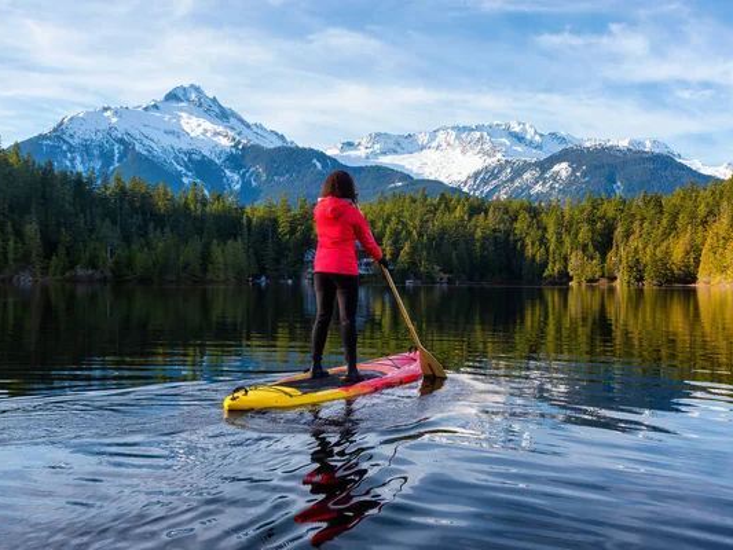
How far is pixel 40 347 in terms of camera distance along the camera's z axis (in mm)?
20543

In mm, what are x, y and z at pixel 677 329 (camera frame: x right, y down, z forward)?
(15042, 2632, 29626)

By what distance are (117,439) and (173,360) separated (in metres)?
9.86

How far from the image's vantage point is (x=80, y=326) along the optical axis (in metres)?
28.5

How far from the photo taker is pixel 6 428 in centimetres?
907

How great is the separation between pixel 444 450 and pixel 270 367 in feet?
31.3

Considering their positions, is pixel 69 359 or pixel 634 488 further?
pixel 69 359

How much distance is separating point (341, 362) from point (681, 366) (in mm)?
9768

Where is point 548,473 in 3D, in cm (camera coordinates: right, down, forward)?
(218, 238, 737)

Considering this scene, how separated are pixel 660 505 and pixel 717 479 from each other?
57.7 inches

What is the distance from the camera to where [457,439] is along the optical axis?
8815 millimetres

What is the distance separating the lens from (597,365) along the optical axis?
17.6 meters

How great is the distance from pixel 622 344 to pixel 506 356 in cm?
651

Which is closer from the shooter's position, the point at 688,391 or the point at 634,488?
the point at 634,488

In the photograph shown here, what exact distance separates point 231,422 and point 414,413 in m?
3.05

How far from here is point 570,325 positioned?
32199 millimetres

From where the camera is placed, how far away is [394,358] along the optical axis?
14749 millimetres

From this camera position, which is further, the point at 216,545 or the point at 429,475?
the point at 429,475

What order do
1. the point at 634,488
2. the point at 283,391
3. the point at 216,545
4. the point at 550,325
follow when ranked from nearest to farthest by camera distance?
the point at 216,545, the point at 634,488, the point at 283,391, the point at 550,325

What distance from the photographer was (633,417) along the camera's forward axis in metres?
10.8

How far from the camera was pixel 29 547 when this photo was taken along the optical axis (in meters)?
5.00

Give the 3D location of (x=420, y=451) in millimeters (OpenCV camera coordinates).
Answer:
(710, 2336, 8145)

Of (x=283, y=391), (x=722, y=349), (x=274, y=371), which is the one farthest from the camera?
(x=722, y=349)
